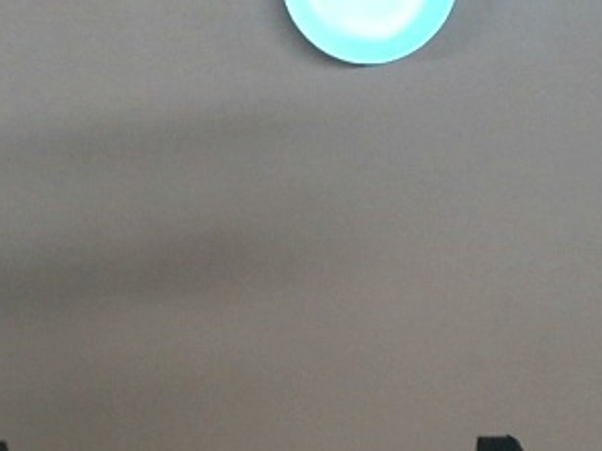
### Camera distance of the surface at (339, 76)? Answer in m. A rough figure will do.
0.58 metres

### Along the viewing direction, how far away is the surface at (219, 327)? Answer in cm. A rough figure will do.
63 centimetres

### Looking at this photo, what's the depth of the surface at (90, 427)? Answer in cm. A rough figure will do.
66 centimetres

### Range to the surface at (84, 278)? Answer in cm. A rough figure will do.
63 centimetres

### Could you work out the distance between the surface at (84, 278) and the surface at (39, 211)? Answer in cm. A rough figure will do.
6 centimetres

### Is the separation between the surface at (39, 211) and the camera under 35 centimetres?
No

